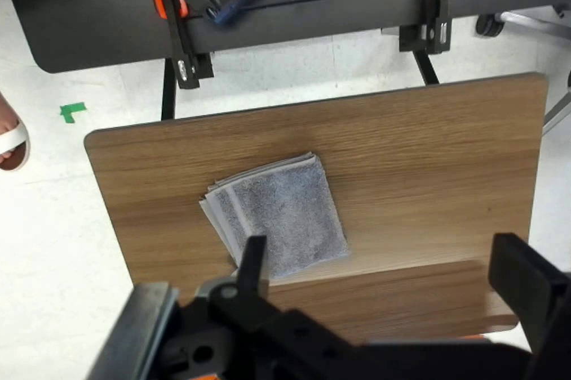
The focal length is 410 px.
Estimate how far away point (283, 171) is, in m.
0.565
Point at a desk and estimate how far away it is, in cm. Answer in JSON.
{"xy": [430, 164], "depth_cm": 59.4}
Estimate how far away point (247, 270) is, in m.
0.127
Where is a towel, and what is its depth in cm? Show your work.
Position in the image: (289, 214)
Edge pixels: (255, 168), (293, 273)
Span in the image = √((293 - 255)² + (273 - 168)²) = 112 px
Physical span ≈ 15.9 cm
Depth = focal length × physical span / span in the image = 410 × 15.9 / 112 = 58.2 cm
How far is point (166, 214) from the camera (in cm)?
60.6
